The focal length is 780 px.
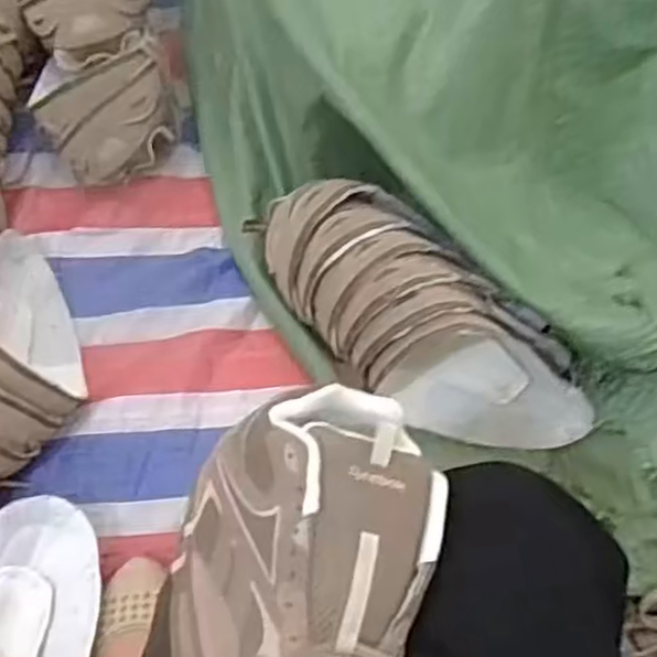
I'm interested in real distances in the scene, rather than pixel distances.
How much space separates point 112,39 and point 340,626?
80.6 cm

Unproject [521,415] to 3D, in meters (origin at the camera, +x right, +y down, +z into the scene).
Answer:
(0.207, 0.097, 0.883)

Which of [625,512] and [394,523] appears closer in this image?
[394,523]

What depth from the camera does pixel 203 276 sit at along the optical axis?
929 millimetres

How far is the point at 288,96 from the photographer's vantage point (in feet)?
2.986

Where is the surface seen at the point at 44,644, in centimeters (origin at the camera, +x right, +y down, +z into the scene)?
(-27.7, 31.0, 71.2)

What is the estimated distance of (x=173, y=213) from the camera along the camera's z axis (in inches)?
38.44

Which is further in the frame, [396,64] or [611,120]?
[611,120]

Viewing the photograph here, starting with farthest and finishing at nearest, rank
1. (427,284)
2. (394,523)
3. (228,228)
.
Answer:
(228,228), (427,284), (394,523)

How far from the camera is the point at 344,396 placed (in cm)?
46.2

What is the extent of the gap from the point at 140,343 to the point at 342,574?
1.866 ft

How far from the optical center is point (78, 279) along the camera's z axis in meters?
0.915

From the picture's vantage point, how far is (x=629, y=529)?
77.5 cm

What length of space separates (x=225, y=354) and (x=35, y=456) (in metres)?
0.246

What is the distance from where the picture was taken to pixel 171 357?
90.2cm

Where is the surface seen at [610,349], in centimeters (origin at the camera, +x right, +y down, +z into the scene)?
(27.7, 2.4, 82.8)

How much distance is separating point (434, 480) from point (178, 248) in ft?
1.950

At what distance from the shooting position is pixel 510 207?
900 millimetres

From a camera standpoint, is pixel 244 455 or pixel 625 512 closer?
pixel 244 455

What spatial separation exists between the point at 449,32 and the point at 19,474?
2.119 feet

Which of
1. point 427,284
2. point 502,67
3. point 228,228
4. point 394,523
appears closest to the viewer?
point 394,523

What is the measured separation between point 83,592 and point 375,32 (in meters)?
0.639

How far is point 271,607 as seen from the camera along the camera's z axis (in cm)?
39.1
